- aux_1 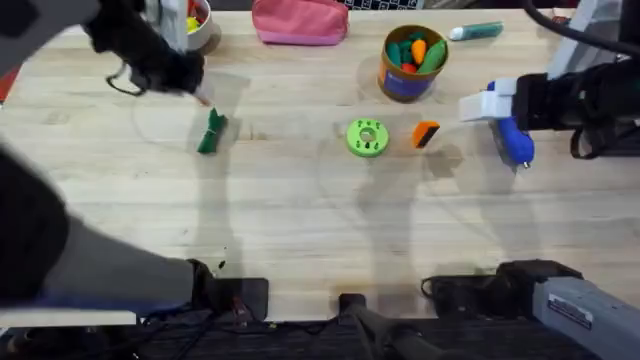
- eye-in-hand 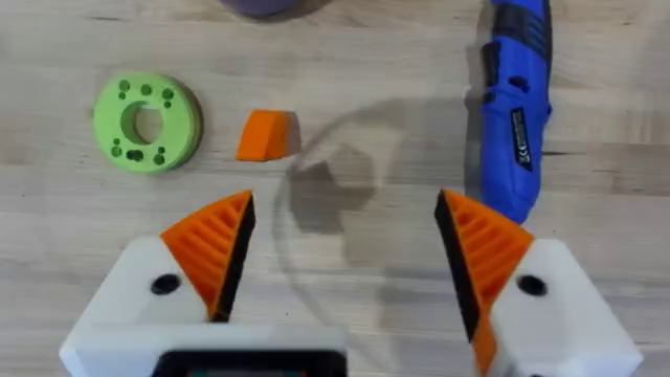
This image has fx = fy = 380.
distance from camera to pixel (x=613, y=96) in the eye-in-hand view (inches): 13.4
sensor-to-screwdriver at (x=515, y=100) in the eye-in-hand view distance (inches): 11.9
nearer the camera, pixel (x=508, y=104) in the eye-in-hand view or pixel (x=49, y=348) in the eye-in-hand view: pixel (x=508, y=104) in the eye-in-hand view
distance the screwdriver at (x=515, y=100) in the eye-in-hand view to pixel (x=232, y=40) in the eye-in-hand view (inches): 9.7
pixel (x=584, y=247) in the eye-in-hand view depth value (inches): 13.9
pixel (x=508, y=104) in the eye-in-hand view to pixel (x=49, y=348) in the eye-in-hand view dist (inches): 19.0
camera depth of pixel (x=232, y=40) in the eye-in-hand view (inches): 13.6
